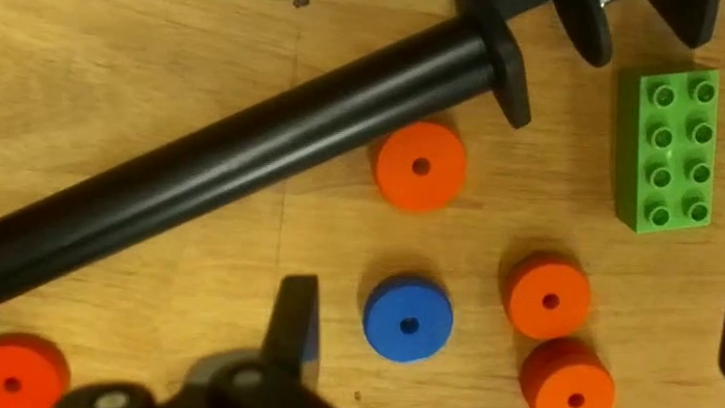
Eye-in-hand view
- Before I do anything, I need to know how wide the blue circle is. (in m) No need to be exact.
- 0.04 m
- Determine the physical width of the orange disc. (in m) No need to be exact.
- 0.04 m
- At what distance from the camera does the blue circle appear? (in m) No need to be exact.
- 0.31 m
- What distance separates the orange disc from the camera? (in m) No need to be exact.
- 0.32 m
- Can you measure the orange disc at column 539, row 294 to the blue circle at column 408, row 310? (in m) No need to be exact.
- 0.06 m
